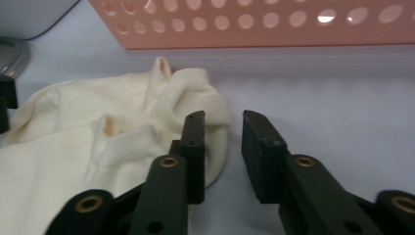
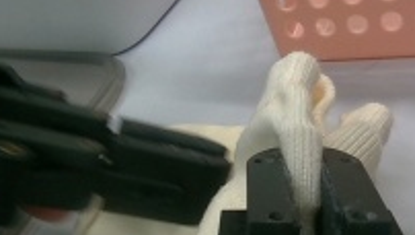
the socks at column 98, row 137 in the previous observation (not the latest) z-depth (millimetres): 101
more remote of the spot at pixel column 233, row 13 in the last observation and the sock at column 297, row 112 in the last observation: spot at pixel column 233, row 13 in the last observation
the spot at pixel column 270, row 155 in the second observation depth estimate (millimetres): 108
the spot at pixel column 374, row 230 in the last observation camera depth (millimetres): 71
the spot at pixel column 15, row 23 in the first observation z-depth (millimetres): 202
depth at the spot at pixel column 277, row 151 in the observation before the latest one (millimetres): 70
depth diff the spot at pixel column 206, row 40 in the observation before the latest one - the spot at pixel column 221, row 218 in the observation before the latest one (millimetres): 53
